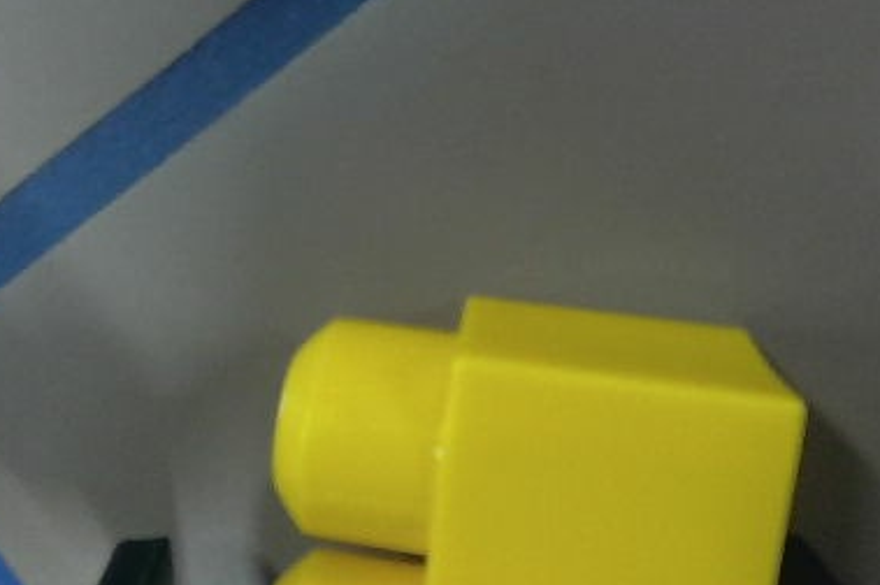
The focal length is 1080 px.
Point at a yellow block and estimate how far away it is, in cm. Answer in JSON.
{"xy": [528, 525], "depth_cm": 11.2}
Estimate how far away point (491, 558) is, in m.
0.113
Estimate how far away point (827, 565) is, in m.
0.142
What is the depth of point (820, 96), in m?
0.135
